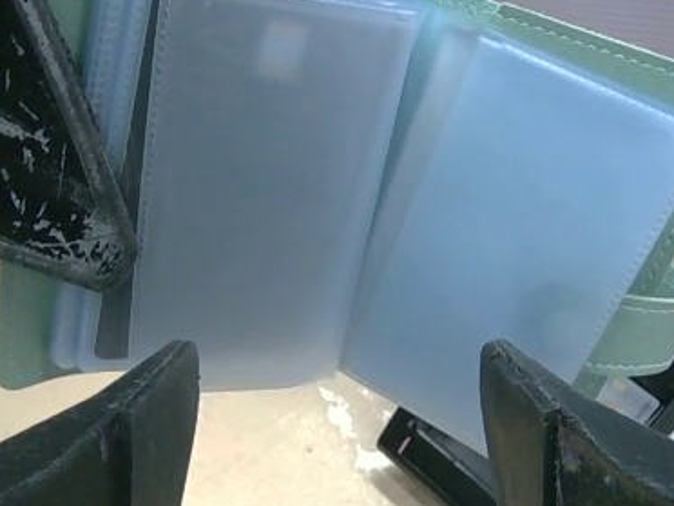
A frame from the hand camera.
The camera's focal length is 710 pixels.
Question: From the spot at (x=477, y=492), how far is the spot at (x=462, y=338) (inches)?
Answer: 10.0 in

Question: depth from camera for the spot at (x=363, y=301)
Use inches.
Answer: 6.9 in

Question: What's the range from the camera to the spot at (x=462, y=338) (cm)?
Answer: 16.9 cm

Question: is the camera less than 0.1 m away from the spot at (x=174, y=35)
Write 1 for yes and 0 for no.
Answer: 0

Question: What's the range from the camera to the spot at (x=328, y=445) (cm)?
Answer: 44.9 cm

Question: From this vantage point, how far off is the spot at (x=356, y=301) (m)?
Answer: 0.177 m

